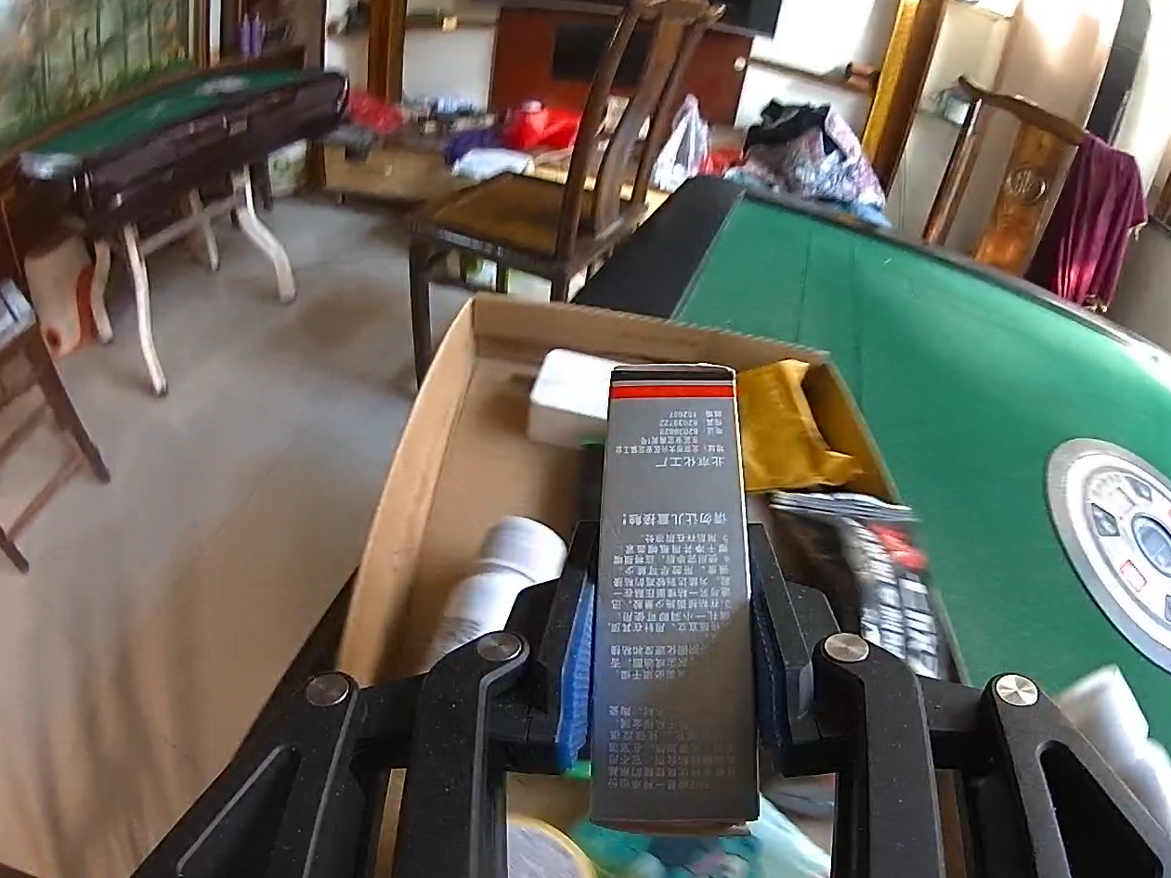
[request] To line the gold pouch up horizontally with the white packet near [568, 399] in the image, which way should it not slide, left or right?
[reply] right
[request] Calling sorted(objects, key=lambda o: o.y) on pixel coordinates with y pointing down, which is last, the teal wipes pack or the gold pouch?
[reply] the teal wipes pack
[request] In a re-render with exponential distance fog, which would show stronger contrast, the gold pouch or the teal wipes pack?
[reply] the teal wipes pack
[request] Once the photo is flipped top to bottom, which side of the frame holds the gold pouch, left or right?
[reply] right
